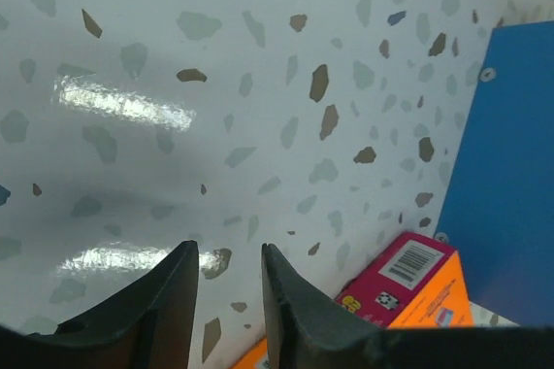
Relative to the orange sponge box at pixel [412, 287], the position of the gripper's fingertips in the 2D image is higher.
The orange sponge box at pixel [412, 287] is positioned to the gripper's right.
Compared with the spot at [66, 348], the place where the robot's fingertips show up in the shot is higher.
